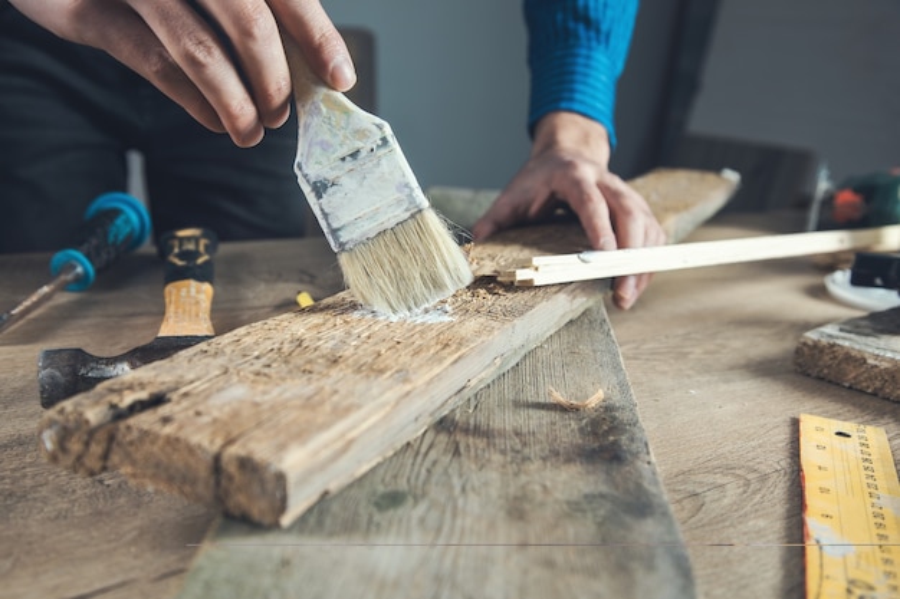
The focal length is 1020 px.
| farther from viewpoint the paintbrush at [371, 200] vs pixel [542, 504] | paintbrush at [371, 200] |
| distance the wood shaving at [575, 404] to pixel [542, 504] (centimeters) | 7.6 |
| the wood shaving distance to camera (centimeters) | 47.6 |
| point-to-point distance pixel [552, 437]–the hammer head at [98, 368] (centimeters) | 21.0 |
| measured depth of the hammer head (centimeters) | 47.1 |
